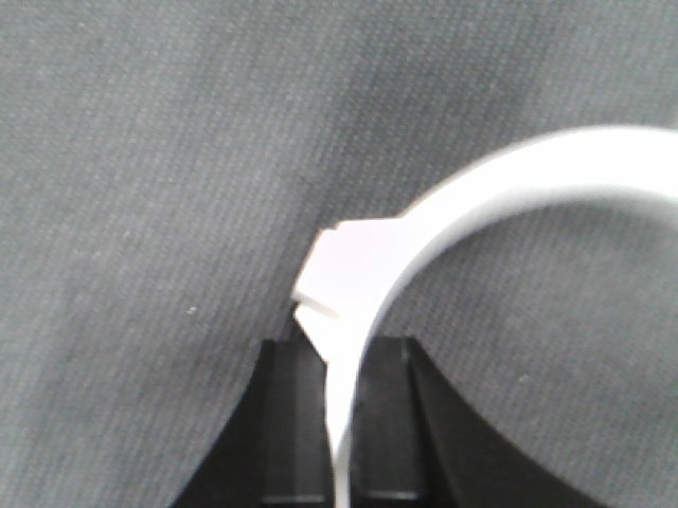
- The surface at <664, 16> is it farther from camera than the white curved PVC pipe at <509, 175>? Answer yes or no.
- yes
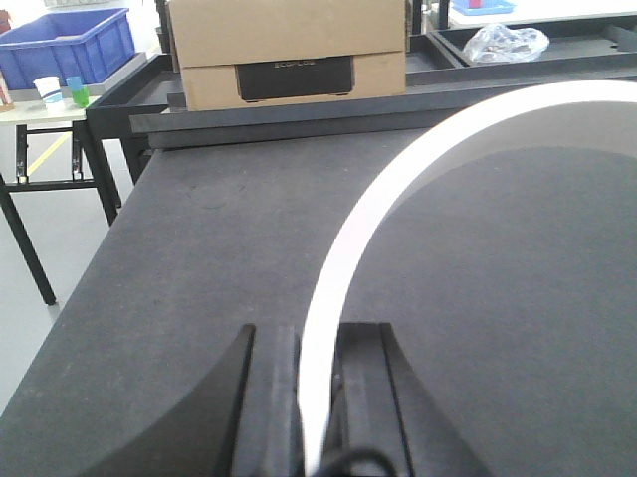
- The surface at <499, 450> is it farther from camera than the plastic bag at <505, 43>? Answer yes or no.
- no
